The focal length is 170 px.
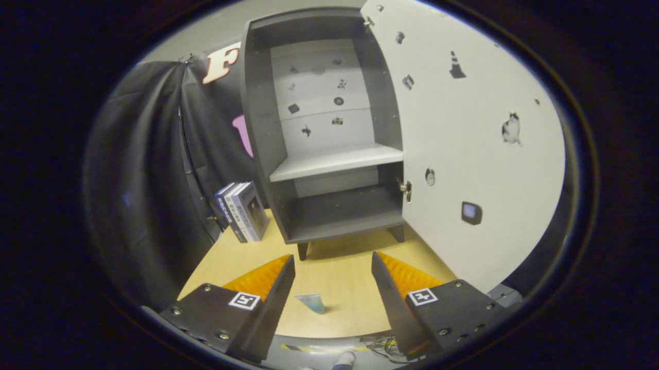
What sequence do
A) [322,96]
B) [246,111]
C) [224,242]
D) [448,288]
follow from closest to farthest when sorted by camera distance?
[448,288], [246,111], [322,96], [224,242]

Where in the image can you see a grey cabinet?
(330, 154)

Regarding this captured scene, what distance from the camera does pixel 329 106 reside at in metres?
0.584

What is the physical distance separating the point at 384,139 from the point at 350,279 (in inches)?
20.84

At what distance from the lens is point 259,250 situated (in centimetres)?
62.2

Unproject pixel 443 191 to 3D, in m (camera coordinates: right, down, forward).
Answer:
(0.206, -0.001, 0.267)

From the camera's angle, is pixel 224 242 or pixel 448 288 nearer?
pixel 448 288

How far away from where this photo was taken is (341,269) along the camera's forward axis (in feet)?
1.589

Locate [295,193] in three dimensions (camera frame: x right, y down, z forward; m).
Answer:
(-0.157, 0.009, 0.688)

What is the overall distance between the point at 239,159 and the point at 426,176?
2.675ft

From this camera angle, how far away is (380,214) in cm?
52.6

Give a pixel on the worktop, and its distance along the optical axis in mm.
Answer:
(340, 278), 448 mm

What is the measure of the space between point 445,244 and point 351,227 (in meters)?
0.280

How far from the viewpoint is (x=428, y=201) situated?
12.89 inches

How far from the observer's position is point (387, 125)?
18.64 inches

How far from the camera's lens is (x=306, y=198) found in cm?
72.9

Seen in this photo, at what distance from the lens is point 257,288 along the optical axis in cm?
8.1

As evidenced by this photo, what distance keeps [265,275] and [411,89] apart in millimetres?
409

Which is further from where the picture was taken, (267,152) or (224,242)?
(224,242)
